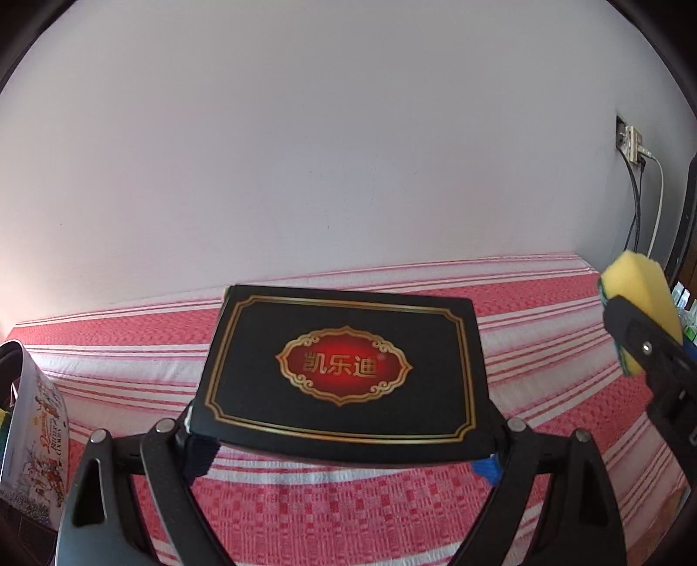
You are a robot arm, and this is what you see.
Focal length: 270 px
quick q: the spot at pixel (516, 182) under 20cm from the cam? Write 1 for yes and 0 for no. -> 0
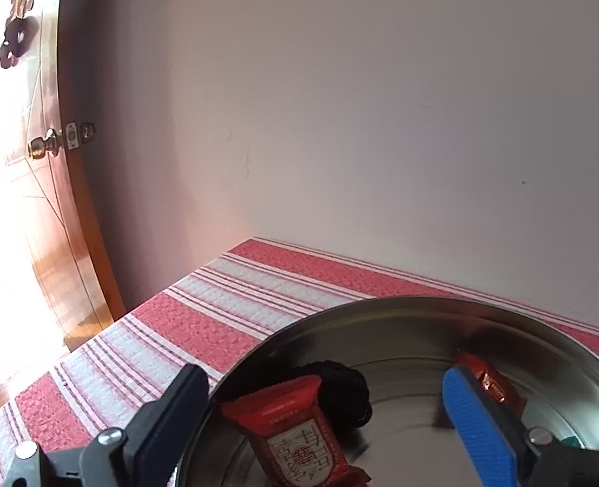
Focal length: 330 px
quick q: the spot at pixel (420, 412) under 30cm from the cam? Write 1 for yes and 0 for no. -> 1
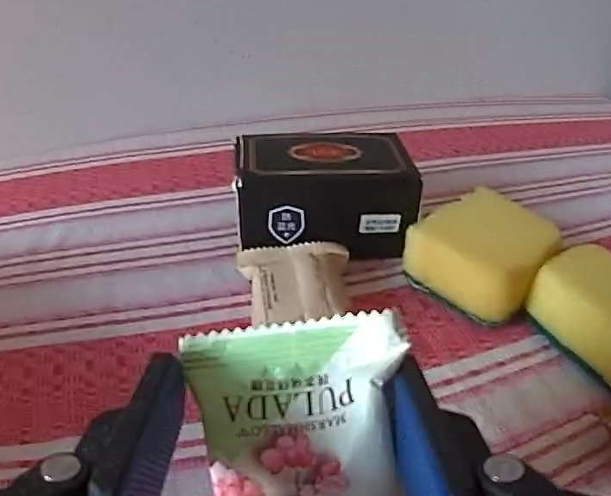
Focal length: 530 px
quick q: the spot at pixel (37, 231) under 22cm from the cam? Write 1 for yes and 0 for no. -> 0
